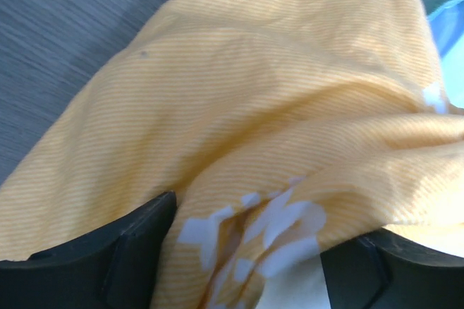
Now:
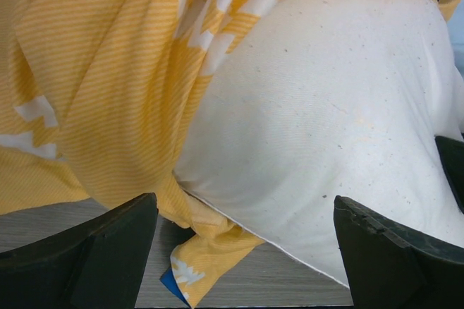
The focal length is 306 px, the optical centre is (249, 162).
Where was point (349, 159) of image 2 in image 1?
out of view
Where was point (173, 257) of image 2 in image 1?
out of view
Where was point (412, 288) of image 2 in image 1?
on the gripper
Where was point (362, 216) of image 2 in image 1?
on the gripper
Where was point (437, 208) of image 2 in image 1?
out of view
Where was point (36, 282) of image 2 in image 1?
on the gripper
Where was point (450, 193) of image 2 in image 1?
out of view
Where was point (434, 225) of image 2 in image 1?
out of view
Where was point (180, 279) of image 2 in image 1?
out of view
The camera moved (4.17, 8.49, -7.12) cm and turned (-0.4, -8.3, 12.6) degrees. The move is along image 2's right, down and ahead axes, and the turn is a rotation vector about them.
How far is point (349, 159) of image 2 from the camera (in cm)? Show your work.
In image 1: out of view, so can't triangulate
Depth ≈ 20.2 cm
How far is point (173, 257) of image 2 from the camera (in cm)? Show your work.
In image 1: out of view, so can't triangulate
Depth ≈ 30.4 cm
